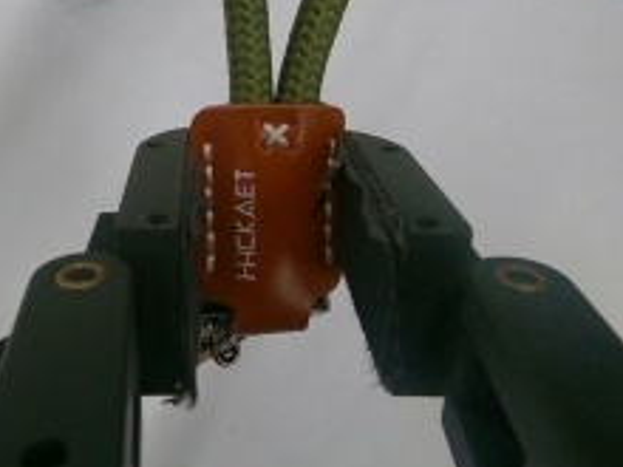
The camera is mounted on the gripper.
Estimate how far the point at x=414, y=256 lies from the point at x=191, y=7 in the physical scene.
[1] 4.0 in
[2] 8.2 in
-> [2] 8.2 in
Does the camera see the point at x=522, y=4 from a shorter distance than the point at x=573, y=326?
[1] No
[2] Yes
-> [1] No
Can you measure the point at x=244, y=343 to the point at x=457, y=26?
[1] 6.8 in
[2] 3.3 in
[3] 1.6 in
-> [1] 6.8 in
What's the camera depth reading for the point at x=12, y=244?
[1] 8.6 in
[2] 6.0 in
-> [1] 8.6 in
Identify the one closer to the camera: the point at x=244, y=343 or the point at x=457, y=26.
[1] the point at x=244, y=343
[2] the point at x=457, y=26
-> [1] the point at x=244, y=343
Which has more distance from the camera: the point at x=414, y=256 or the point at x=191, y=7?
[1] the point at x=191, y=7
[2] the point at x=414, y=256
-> [1] the point at x=191, y=7
